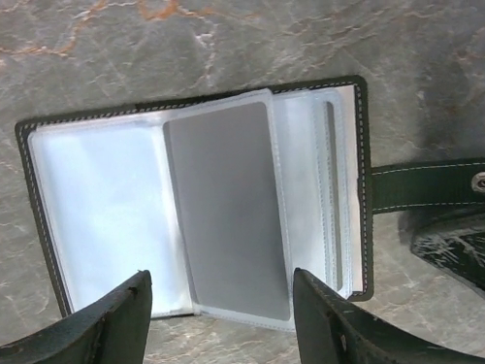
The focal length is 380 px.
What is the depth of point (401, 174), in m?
0.173
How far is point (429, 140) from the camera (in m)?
0.169
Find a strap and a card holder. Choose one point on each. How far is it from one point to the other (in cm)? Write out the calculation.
Strap: pixel (460, 182), depth ≈ 17.1 cm
Card holder: pixel (218, 193), depth ≈ 16.8 cm
Gap across the image ≈ 11.0 cm
Depth gap = 17.1 − 16.8 = 0.3 cm
Straight-line distance = √(gap across the image² + depth gap²) = √(11.0² + 0.3²) = 11.0 cm
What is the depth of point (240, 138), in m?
0.155
